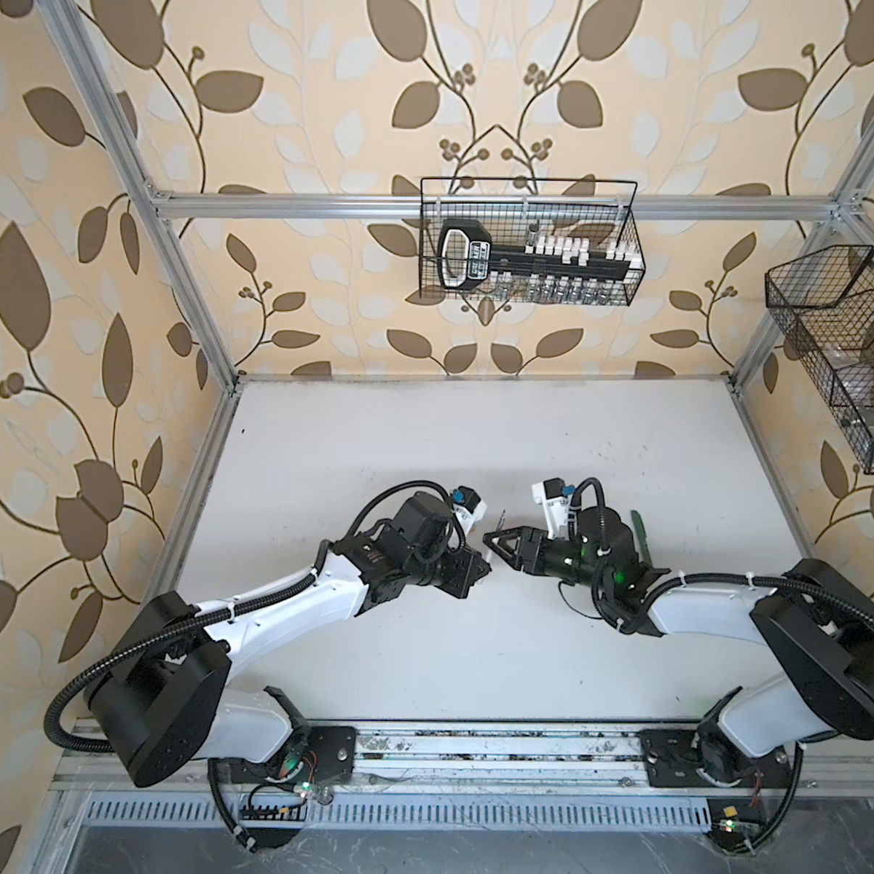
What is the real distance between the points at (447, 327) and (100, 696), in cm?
87.8
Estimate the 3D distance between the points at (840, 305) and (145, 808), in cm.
129.7
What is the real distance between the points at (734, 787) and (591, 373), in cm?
82.0
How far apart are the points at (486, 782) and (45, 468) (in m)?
0.74
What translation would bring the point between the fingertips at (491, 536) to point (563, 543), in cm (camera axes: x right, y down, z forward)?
9.9, -0.4, -7.4
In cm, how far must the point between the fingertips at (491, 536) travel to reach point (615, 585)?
21.9
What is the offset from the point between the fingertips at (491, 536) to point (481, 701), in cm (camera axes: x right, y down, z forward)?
-1.8, 23.6, -5.1
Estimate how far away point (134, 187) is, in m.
0.89
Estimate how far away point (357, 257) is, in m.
1.02
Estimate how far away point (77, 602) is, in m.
0.79
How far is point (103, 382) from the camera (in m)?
0.84
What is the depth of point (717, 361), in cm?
122.1
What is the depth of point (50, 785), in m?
0.74
